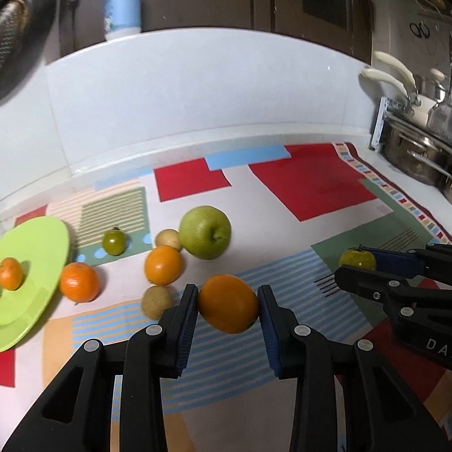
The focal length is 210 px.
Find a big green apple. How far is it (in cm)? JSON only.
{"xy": [205, 236], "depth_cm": 18.0}
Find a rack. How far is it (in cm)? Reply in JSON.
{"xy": [379, 124], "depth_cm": 39.9}
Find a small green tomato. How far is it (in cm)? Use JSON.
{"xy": [114, 241], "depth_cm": 19.9}
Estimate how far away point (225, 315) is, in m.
0.102
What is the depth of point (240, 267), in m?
0.199
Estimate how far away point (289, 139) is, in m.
0.379
